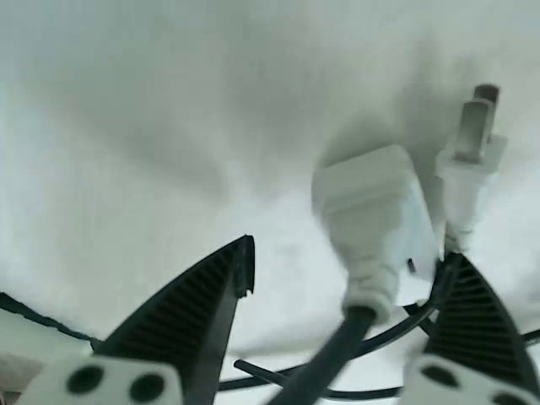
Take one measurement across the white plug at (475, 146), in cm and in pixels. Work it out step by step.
Real size ≈ 4.0 cm
Edge pixels: (446, 218), (498, 91)
Size in pixels = sqrt((498 - 446)^2 + (218 - 91)^2) = 137 px
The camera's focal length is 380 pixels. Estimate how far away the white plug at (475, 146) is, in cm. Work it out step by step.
Depth = focal length * real size / size in pixels = 380 * 4.0 / 137 = 11.1 cm
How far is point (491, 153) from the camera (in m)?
0.11
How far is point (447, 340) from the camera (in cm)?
8.5
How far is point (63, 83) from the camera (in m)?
0.12
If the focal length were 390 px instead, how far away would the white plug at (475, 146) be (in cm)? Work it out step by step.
Depth = focal length * real size / size in pixels = 390 * 4.0 / 137 = 11.4 cm
